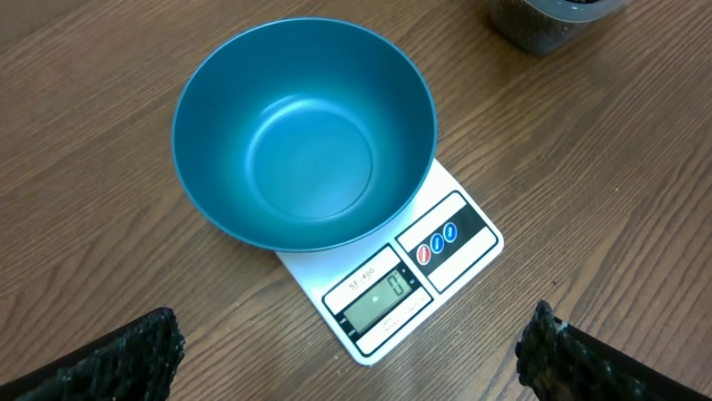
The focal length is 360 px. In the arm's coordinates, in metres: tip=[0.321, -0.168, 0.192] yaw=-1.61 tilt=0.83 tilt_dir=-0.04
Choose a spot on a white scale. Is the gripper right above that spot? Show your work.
White scale: pixel (428, 273)
Where the gripper would land: (354, 337)
Gap right in the image ≈ 0.057 m
Gap up in the image ≈ 0.047 m
Image right, in the arm's axes = (cos(yaw), sin(yaw)) = (cos(-1.61), sin(-1.61)) = (-0.039, -0.999)
Image up, in the arm's axes = (-sin(yaw), cos(yaw)) = (0.999, -0.039)
Move = gap right * image right + gap up * image up = 0.057 * (-0.039, -0.999) + 0.047 * (0.999, -0.039) = (0.045, -0.059) m
Target = tip + move = (0.321, -0.168) + (0.045, -0.059) = (0.366, -0.227) m
Length of the move = sqrt(0.045^2 + (-0.059)^2) = 0.074 m
Lined up (within 0.02 m)? 0.074 >= 0.02, so no
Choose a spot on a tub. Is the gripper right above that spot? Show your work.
Tub: pixel (544, 22)
Where the gripper would land: (354, 337)
Gap right in the image ≈ 0.170 m
Gap up in the image ≈ 0.268 m
Image right, in the arm's axes = (cos(yaw), sin(yaw)) = (cos(-1.61), sin(-1.61)) = (-0.039, -0.999)
Image up, in the arm's axes = (-sin(yaw), cos(yaw)) = (0.999, -0.039)
Move = gap right * image right + gap up * image up = 0.170 * (-0.039, -0.999) + 0.268 * (0.999, -0.039) = (0.261, -0.180) m
Target = tip + move = (0.321, -0.168) + (0.261, -0.180) = (0.582, -0.348) m
Length of the move = sqrt(0.261^2 + (-0.180)^2) = 0.317 m
Lined up (within 0.02 m)? 0.317 >= 0.02, so no
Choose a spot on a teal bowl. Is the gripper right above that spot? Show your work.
Teal bowl: pixel (303, 133)
Where the gripper would land: (354, 337)
Gap right in the image ≈ -0.044 m
Gap up in the image ≈ 0.156 m
Image right, in the arm's axes = (cos(yaw), sin(yaw)) = (cos(-1.61), sin(-1.61)) = (-0.039, -0.999)
Image up, in the arm's axes = (-sin(yaw), cos(yaw)) = (0.999, -0.039)
Move = gap right * image right + gap up * image up = -0.044 * (-0.039, -0.999) + 0.156 * (0.999, -0.039) = (0.158, 0.038) m
Target = tip + move = (0.321, -0.168) + (0.158, 0.038) = (0.479, -0.130) m
Length of the move = sqrt(0.158^2 + 0.038^2) = 0.163 m
Lined up (within 0.02 m)? 0.163 >= 0.02, so no
